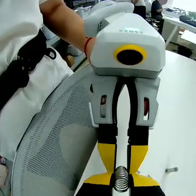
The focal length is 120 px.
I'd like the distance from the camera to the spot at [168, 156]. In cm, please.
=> 24.5
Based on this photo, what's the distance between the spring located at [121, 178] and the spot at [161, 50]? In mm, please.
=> 122
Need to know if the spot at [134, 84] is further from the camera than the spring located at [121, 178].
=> yes
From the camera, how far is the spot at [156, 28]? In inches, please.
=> 108.3
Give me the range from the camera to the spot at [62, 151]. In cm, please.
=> 28.6
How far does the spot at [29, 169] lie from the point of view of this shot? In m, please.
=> 0.199
